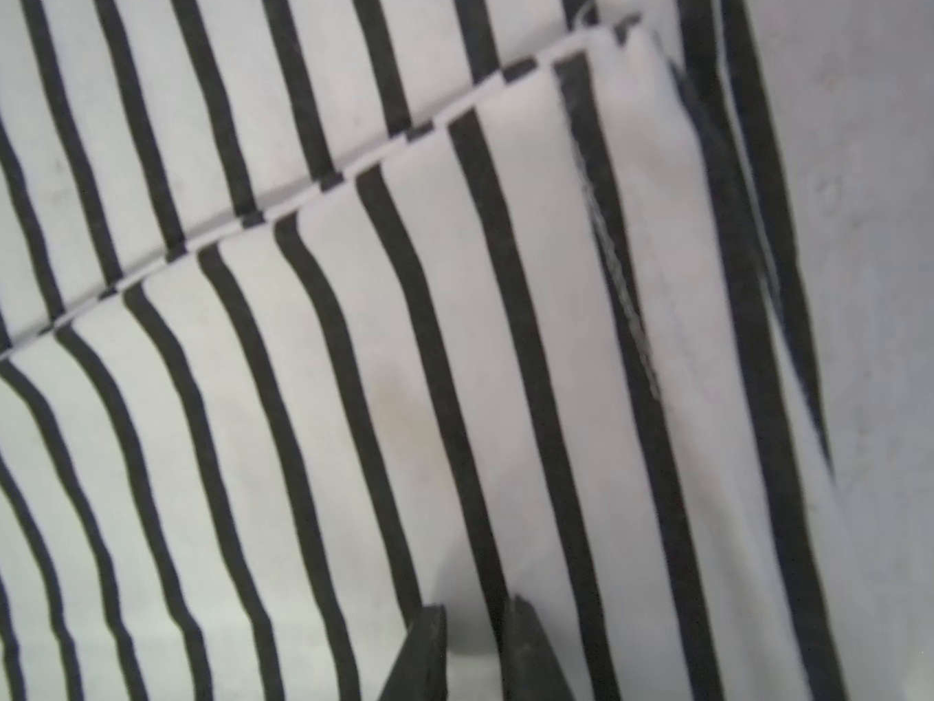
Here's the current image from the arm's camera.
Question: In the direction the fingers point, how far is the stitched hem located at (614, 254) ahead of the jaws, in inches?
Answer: around 0.9 in

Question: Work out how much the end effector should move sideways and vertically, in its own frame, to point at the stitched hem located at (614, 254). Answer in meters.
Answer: right 0.027 m, up 0.066 m

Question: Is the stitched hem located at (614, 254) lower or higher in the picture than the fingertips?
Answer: higher

